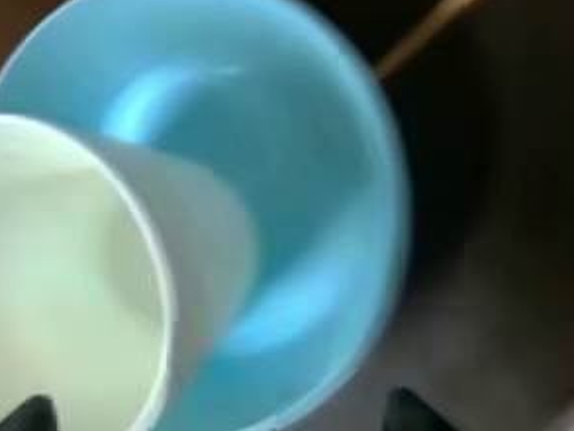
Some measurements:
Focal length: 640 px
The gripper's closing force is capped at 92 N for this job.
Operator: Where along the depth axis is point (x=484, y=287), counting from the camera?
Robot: Measured from the camera, point (x=484, y=287) is 18.3 cm away.
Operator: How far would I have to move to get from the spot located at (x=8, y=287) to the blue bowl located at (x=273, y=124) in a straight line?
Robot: A string stretched from the spot located at (x=8, y=287) to the blue bowl located at (x=273, y=124) would measure 8.5 cm.
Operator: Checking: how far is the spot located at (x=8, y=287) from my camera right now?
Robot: The spot located at (x=8, y=287) has a depth from the camera of 14.9 cm.
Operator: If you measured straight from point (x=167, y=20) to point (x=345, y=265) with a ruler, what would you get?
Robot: Measured in 3D, the distance from point (x=167, y=20) to point (x=345, y=265) is 8.1 cm.
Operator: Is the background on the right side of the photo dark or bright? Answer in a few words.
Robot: It is mostly dark.
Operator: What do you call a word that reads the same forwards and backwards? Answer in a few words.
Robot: A palindrome
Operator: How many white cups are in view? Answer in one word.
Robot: One
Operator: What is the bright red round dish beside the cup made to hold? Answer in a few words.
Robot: The dish is blue, not red.
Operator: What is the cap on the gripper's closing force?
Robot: The gripper's closing force is capped at 92 N.
